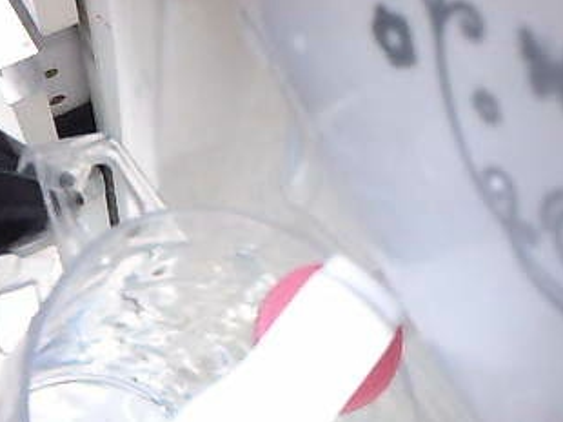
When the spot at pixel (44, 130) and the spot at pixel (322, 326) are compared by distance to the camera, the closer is the spot at pixel (322, 326).
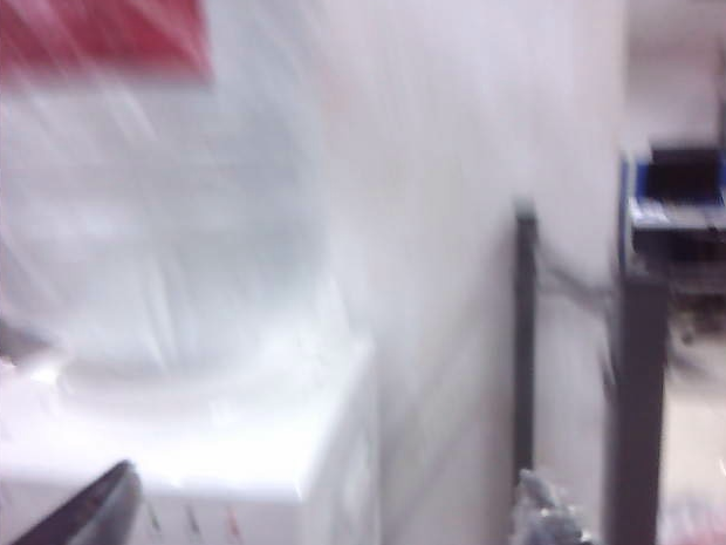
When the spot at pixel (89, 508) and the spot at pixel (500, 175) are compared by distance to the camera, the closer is the spot at pixel (89, 508).
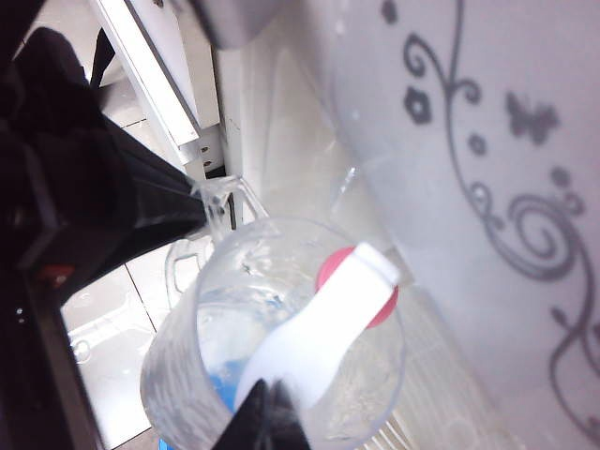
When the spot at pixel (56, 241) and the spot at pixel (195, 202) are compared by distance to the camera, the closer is the spot at pixel (56, 241).
